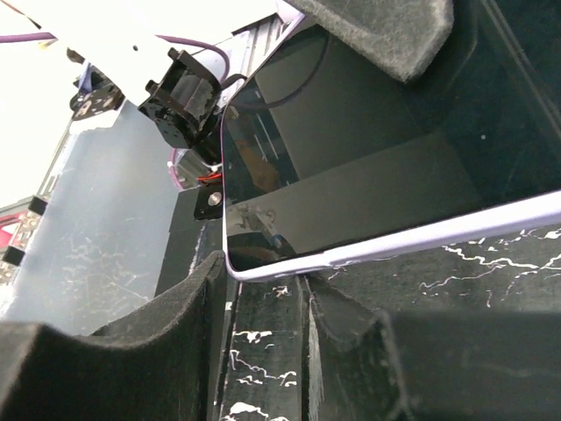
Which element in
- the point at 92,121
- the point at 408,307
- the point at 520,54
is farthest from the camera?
the point at 92,121

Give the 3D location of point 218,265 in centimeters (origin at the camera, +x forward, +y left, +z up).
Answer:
(12.5, 2.0, -1.8)

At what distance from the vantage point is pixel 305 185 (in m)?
0.099

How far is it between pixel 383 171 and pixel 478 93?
2.2 centimetres

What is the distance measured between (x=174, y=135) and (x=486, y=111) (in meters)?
0.418

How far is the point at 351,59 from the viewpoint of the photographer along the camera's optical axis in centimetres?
9.1

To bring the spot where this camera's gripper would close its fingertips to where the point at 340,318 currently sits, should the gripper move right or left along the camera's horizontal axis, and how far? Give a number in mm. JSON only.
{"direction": "right", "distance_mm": 21}

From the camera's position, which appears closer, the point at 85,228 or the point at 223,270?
the point at 223,270

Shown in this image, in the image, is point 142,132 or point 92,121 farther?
point 92,121

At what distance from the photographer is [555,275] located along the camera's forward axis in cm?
26.8

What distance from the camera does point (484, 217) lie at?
61mm

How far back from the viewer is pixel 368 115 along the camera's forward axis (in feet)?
0.276

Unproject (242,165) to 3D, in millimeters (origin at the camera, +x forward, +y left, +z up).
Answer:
(128, 13, 15)

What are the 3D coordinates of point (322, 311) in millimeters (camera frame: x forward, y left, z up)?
(85, -9, -23)

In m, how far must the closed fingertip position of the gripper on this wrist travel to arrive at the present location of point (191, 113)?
0.311

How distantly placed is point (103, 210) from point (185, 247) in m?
0.232

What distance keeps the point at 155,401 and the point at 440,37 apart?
7.8 centimetres

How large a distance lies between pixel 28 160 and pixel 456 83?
105.9cm

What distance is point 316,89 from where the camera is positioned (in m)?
0.101

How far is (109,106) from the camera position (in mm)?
790

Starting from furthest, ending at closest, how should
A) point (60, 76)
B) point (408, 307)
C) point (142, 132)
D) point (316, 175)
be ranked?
point (60, 76)
point (142, 132)
point (408, 307)
point (316, 175)

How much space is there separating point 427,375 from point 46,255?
0.744 meters

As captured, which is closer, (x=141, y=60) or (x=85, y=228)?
(x=141, y=60)

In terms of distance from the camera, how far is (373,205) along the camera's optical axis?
80 mm

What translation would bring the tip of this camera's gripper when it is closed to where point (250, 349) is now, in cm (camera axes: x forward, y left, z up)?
(21.1, 2.1, -11.3)

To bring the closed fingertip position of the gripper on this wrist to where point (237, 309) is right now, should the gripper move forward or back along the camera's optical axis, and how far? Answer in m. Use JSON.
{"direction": "forward", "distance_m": 0.242}

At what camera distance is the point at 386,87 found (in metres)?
0.081
